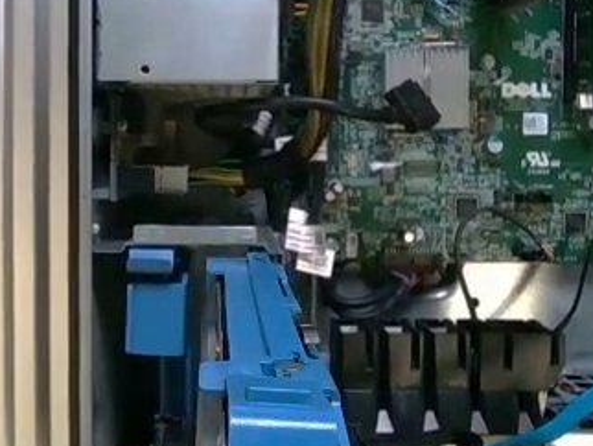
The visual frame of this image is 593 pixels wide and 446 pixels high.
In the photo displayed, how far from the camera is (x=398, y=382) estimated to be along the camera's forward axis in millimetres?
338

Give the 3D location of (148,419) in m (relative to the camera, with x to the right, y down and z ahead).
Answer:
(-0.063, 0.083, 0.307)

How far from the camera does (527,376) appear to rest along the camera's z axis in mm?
342

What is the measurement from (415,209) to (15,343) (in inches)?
9.60

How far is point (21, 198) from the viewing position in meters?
0.41

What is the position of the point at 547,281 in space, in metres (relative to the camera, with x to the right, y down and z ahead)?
(0.141, 0.032, 0.436)

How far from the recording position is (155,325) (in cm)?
26.3

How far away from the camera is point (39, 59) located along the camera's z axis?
1.322 ft

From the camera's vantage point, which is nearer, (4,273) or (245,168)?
(245,168)

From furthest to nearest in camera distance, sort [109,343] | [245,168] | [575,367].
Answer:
[575,367], [245,168], [109,343]

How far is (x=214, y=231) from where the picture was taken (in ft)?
0.86

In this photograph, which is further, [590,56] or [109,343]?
[590,56]

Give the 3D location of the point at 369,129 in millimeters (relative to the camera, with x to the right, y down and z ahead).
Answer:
(39, -51, 401)

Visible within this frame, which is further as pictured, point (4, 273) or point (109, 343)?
point (4, 273)

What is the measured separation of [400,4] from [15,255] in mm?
261

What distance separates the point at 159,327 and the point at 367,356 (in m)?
0.11

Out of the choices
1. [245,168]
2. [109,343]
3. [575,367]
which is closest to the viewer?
[109,343]

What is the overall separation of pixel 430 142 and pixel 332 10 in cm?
11.8

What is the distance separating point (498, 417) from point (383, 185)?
131 millimetres

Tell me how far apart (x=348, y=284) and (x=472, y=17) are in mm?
159

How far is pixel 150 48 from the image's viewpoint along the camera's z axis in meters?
0.24

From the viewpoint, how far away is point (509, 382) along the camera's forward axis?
13.44 inches

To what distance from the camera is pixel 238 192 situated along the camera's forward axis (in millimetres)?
338
